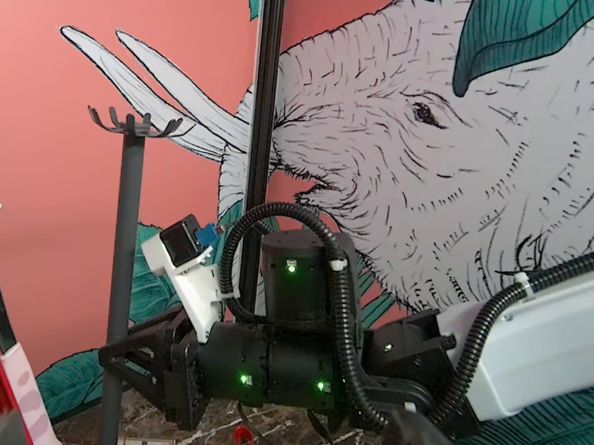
Comparing point (x=299, y=328) and point (x=318, y=94), the more distant object is point (x=318, y=94).
The real-world distance between point (x=299, y=328) and point (x=163, y=391) is approximately 12 cm.
Relative to the camera, point (x=261, y=9) sits at a depth of 90 cm.
The camera sees point (x=131, y=56) at a depth of 69 cm.
Looking through the camera, point (x=270, y=361) is about 37 cm away.
The distance between the lens and point (x=433, y=5) is 75 cm.
A straight line from point (x=433, y=5) to point (x=318, y=94) would be 24 cm long.
